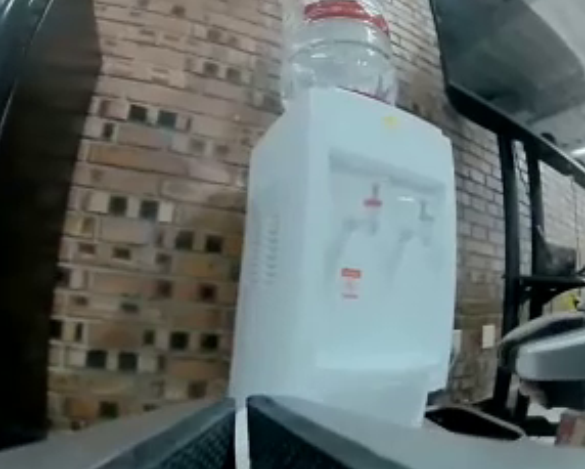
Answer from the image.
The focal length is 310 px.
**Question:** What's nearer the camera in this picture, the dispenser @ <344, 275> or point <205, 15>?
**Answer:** the dispenser @ <344, 275>

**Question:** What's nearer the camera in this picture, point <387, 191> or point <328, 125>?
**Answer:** point <328, 125>

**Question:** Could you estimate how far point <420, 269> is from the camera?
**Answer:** 20.6 inches

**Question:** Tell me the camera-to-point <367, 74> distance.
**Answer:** 21.6 inches

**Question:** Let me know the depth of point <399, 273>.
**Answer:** 20.0 inches

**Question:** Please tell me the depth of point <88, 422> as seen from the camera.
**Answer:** 22.1 inches

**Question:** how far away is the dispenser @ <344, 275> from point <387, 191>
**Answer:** 6.3 inches

